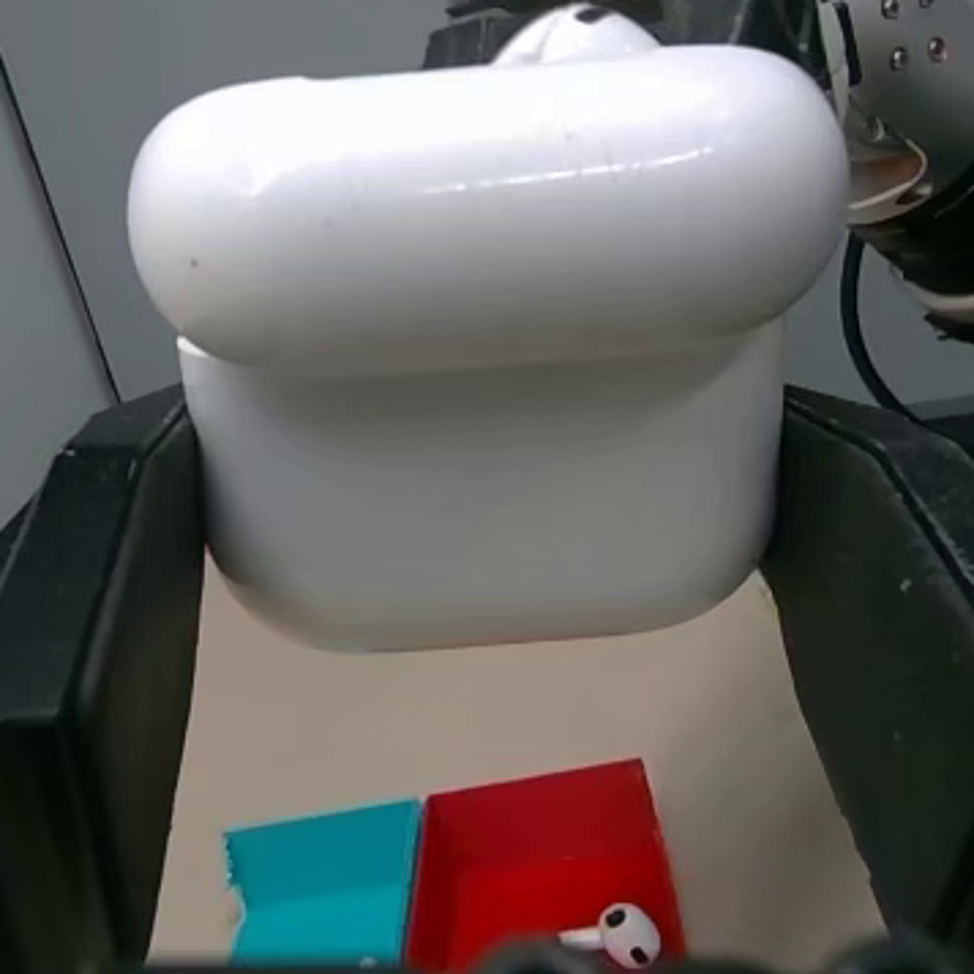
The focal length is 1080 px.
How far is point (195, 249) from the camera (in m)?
0.07
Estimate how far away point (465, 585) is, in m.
0.09
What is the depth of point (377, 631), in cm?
9.4
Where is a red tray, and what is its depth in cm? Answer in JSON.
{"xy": [522, 860], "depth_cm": 35.0}
